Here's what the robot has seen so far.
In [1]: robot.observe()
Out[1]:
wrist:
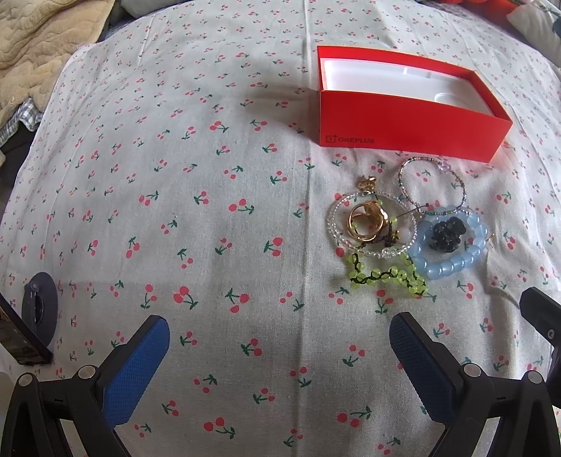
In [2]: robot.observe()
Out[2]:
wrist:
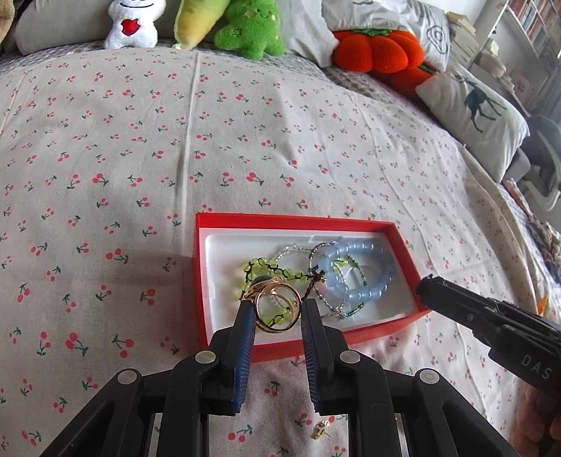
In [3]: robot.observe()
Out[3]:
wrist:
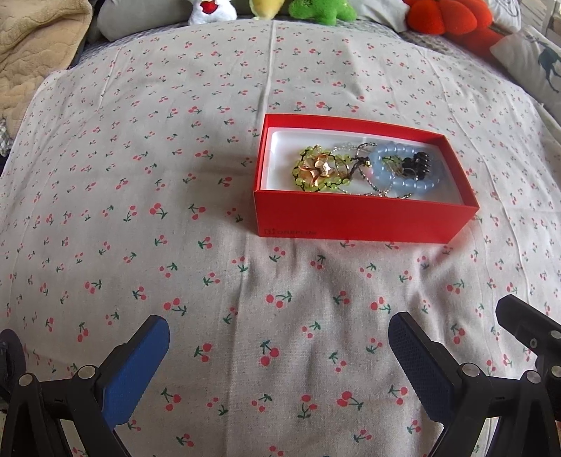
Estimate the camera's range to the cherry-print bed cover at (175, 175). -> 23.4cm
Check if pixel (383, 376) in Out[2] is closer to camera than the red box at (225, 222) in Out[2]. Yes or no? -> yes
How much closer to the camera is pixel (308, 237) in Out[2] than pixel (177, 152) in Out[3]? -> 4.2cm
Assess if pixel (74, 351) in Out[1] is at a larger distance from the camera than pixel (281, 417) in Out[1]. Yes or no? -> yes
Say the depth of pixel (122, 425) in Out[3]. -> 12.6cm
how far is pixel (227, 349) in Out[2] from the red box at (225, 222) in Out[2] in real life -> 11.4cm
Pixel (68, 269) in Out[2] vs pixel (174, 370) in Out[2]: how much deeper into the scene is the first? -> 8.3cm
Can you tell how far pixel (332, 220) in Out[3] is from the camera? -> 19.0cm
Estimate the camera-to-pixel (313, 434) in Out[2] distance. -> 15.2cm
